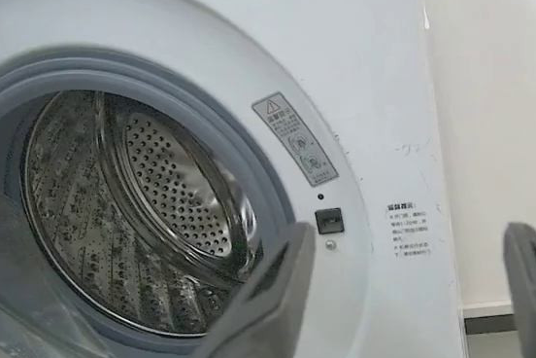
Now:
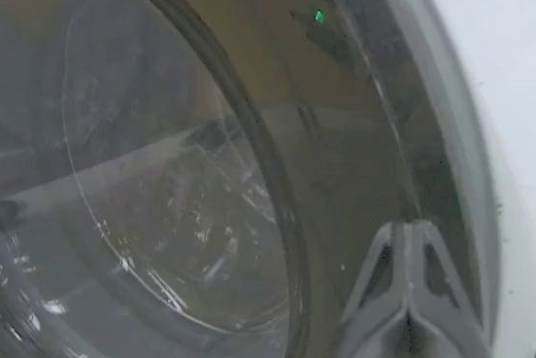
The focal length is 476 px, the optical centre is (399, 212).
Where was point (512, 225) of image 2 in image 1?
[345, 142]
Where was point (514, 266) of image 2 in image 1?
[355, 163]
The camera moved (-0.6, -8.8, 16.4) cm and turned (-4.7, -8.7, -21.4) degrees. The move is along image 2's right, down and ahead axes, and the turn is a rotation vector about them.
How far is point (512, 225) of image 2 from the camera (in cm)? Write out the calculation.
Same point in image 1: (345, 142)
Lens distortion: small
With the camera's turn undone = (345, 142) rotated by (4.7, 8.7, 21.4) degrees = (453, 101)
Parallax in y = 101 − 225 = -124 px
Pixels from centre = 101 − 212 = -111 px
Depth = (focal length × move down − pixels from centre × move ahead) ÷ parallax = (476 × (-8.8) − (-111) × 16.4) ÷ (-124) = (-4188.8 − (-1820.4)) ÷ (-124) = -2368.4 ÷ (-124) = 19.1 cm
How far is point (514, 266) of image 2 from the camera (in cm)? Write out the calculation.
Same point in image 1: (355, 163)
Lens distortion: small
With the camera's turn undone = (355, 163) rotated by (4.7, 8.7, 21.4) degrees = (454, 124)
Parallax in y = 124 − 266 = -142 px
Pixels from centre = 124 − 212 = -88 px
Depth = (focal length × move down − pixels from centre × move ahead) ÷ parallax = (476 × (-8.8) − (-88) × 16.4) ÷ (-142) = (-4188.8 − (-1443.2)) ÷ (-142) = -2745.6 ÷ (-142) = 19.3 cm
